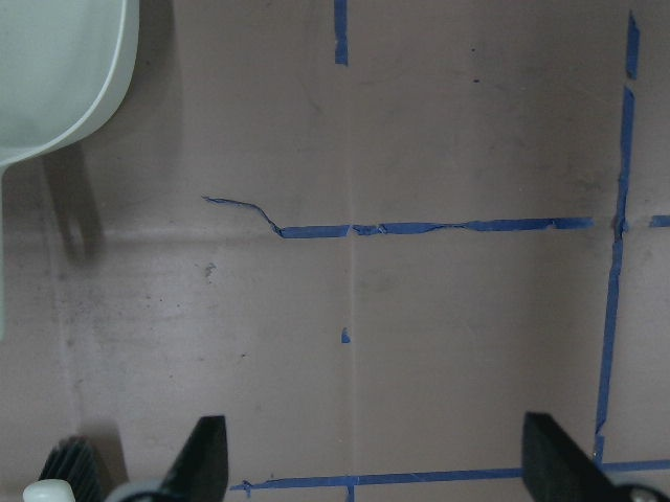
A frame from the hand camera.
Along the gripper's pointing direction, would the pale green dustpan lie beyond a 50 centimeters advance? Format: JSON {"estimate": false}
Operator question: how far should I jog the arm left/right and up/down to center on the pale green dustpan? (in centimeters) Format: JSON Count left and up as positive. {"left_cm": 22.4, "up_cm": 18.9}
